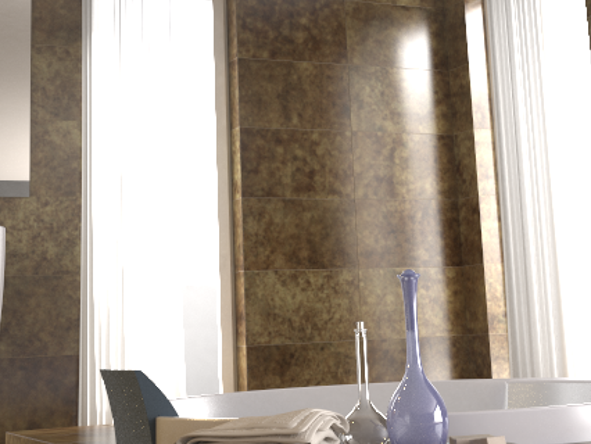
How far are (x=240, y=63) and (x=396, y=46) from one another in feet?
3.07

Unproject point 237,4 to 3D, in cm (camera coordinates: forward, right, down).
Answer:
(608, -30, -112)

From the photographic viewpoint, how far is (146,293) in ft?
18.7

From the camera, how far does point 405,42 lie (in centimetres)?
649

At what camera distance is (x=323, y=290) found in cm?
613

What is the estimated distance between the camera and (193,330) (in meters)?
8.55

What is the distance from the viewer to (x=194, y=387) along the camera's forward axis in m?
8.52

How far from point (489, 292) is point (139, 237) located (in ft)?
6.10

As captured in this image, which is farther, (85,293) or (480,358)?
(480,358)

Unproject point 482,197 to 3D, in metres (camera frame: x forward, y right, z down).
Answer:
(6.36, 0.99, -0.14)

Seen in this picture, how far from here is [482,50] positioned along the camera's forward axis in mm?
6456

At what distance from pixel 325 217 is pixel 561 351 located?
135cm

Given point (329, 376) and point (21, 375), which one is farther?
point (329, 376)

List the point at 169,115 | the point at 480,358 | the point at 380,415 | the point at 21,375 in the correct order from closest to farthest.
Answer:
the point at 380,415
the point at 21,375
the point at 169,115
the point at 480,358

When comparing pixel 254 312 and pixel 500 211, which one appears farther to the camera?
pixel 500 211

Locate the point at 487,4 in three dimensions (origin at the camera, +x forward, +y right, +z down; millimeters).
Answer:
(6164, 1006, -1135)

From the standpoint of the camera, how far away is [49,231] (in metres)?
5.56

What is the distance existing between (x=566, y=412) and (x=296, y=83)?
3502 mm

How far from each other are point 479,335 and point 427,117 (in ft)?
3.88

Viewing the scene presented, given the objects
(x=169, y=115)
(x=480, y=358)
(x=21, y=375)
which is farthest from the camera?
(x=480, y=358)

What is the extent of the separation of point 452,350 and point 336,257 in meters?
0.82

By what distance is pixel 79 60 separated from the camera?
5696mm

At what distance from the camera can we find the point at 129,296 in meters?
5.65
